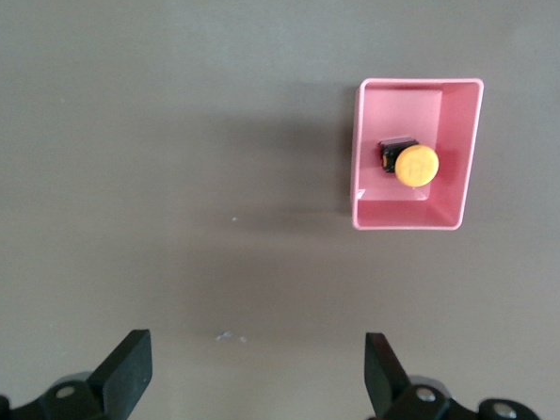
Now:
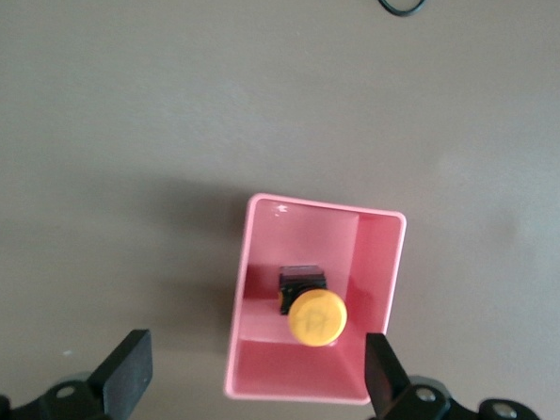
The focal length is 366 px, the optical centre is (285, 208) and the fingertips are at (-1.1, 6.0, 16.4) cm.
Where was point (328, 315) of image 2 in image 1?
[425, 163]
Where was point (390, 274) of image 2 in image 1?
[471, 132]
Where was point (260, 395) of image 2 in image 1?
[378, 227]
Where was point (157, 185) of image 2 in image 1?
[282, 90]
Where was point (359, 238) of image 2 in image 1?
[443, 109]
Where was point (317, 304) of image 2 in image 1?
[416, 155]
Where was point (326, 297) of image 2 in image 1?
[422, 149]
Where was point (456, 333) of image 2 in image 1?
[532, 183]
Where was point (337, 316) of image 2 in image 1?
[431, 163]
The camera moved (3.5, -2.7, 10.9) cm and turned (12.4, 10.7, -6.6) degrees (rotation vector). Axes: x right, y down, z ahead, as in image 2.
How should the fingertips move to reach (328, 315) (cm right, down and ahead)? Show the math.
Match in image 1: (425, 163)
Lens distortion: small
Without the rotation = (425, 163) rotated by (-12.4, -10.7, 6.6) degrees = (351, 255)
Parallax in y = 255 − 315 = -60 px
Pixels from centre = 255 − 208 = 47 px
Depth = (focal length × move down − pixels from centre × move ahead) / parallax = (366 × (-2.7) − 47 × 10.9) / (-60) = (-988.2 − 512.3) / (-60) = -1500.5 / (-60) = 25.0 cm
Right of the camera = (x − centre x) × depth / focal length = (328 − 285) × 25.0 / 366 = 2.9 cm
Down from the camera = (y − centre y) × depth / focal length = (315 − 208) × 25.0 / 366 = 7.3 cm
From the fingertips = (right, down, depth) − fingertips = (2.9, 7.3, 25.0) − (-1.1, 6.0, 16.4) = (4.0, 1.3, 8.6) cm
Is that point where the fingertips would close? no
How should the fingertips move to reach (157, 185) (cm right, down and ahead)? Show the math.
Match in image 1: (282, 90)
Lens distortion: small
Without the rotation = (282, 90) rotated by (-12.4, -10.7, 6.6) degrees = (223, 168)
Parallax in x = 223 − 157 = 66 px
Pixels from centre = 223 − 285 = -62 px
Depth = (focal length × move right − pixels from centre × move ahead) / parallax = (366 × 3.5 − (-62) × 10.9) / 66 = (1281 − (-675.8)) / 66 = 1956.8 / 66 = 29.6 cm
Right of the camera = (x − centre x) × depth / focal length = (157 − 285) × 29.6 / 366 = -10.4 cm
Down from the camera = (y − centre y) × depth / focal length = (185 − 208) × 29.6 / 366 = -1.9 cm
From the fingertips = (right, down, depth) − fingertips = (-10.4, -1.9, 29.6) − (-1.1, 6.0, 16.4) = (-9.3, -7.9, 13.2) cm
Is that point where the fingertips would close? no
